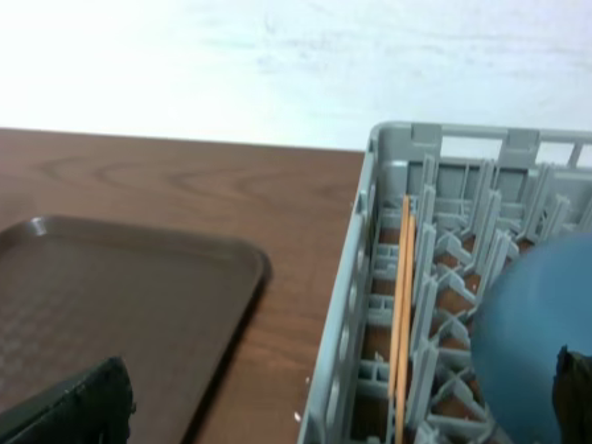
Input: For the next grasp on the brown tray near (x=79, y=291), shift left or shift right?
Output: Left.
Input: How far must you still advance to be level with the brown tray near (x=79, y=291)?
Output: 10.5 inches.
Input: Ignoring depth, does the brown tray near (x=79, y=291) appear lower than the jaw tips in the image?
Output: No.
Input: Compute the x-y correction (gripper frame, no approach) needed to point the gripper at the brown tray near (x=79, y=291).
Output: 9.4 inches to the left and 5.6 inches down.
